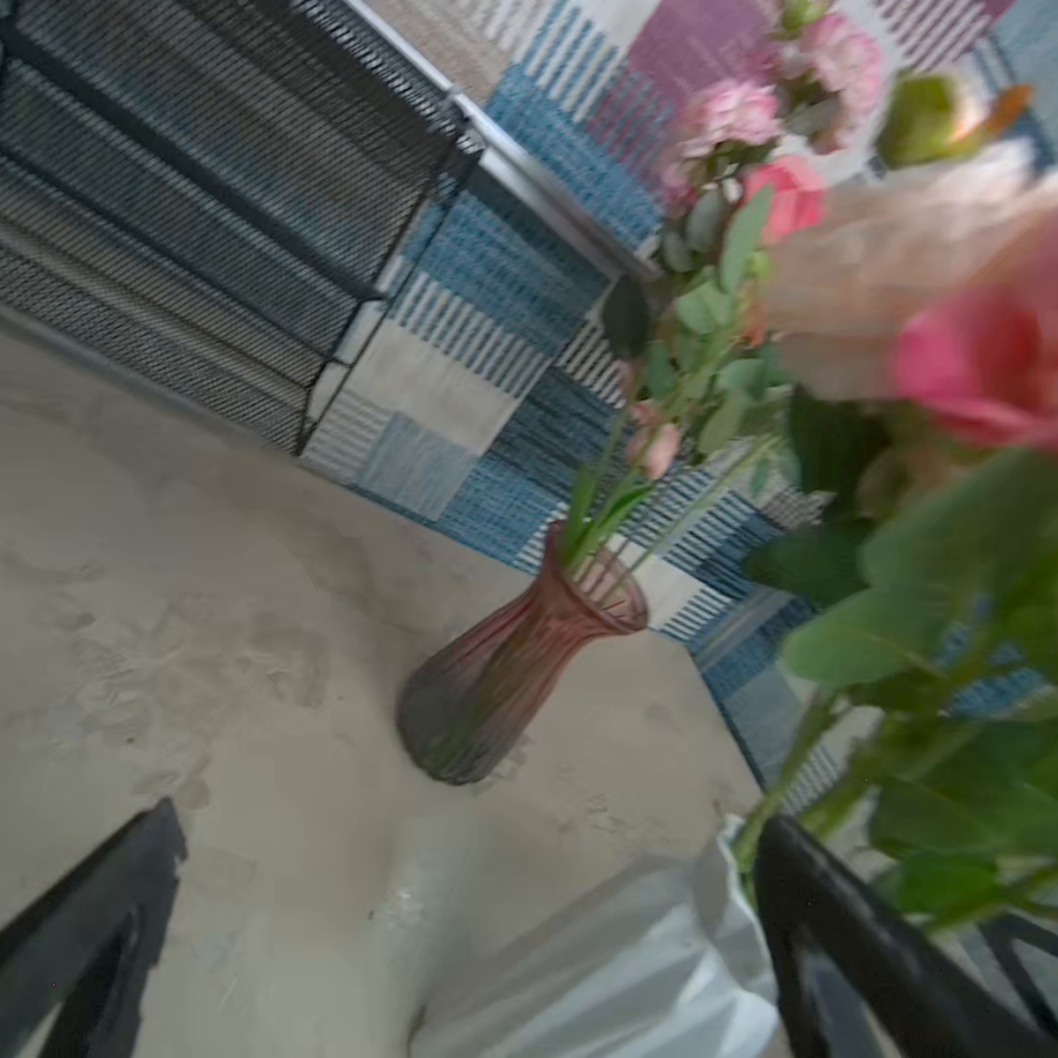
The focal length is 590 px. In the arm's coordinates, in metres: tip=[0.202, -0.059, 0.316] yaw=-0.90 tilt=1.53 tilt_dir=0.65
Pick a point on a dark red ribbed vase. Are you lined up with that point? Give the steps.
Dark red ribbed vase: pixel (473, 696)
Spot straight below the gripper: below the image
Error right in the image ≈ 0.154 m
Error up in the image ≈ 0.284 m
Image right, in the arm's axes = (cos(yaw), sin(yaw)) = (cos(-0.90), sin(-0.90)) = (0.622, -0.783)
Image up, in the arm's axes = (-sin(yaw), cos(yaw)) = (0.783, 0.622)
Move = error right × image right + error up × image up = 0.154 × (0.622, -0.783) + 0.284 × (0.783, 0.622) = (0.318, 0.056) m
Goal = tip + move = (0.202, -0.059) + (0.318, 0.056) = (0.520, -0.003) m
Distance to move = √(0.318² + 0.056²) = 0.323 m
Lined up (within 0.02 m)? 0.323 ≥ 0.02, so no
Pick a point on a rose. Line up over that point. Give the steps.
Rose: pixel (791, 178)
Spot straight below the gripper: below the image
Error right in the image ≈ 0.132 m
Error up in the image ≈ 0.377 m
Image right, in the arm's axes = (cos(yaw), sin(yaw)) = (cos(-0.90), sin(-0.90)) = (0.622, -0.783)
Image up, in the arm's axes = (-sin(yaw), cos(yaw)) = (0.783, 0.622)
Move = error right × image right + error up × image up = 0.132 × (0.622, -0.783) + 0.377 × (0.783, 0.622) = (0.377, 0.131) m
Goal = tip + move = (0.202, -0.059) + (0.377, 0.131) = (0.579, 0.072) m
Distance to move = √(0.377² + 0.131²) = 0.399 m
Lined up before moving (within 0.02 m)? 0.399 ≥ 0.02, so no
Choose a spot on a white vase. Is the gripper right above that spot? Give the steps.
White vase: pixel (637, 975)
Spot straight below the gripper: below the image
Error right in the image ≈ 0.191 m
Error up in the image ≈ 0.082 m
Image right, in the arm's axes = (cos(yaw), sin(yaw)) = (cos(-0.90), sin(-0.90)) = (0.622, -0.783)
Image up, in the arm's axes = (-sin(yaw), cos(yaw)) = (0.783, 0.622)
Move = error right × image right + error up × image up = 0.191 × (0.622, -0.783) + 0.082 × (0.783, 0.622) = (0.183, -0.099) m
Goal = tip + move = (0.202, -0.059) + (0.183, -0.099) = (0.385, -0.158) m
Distance to move = √(0.183² + (-0.099)²) = 0.208 m
Lined up (within 0.02 m)? 0.208 ≥ 0.02, so no
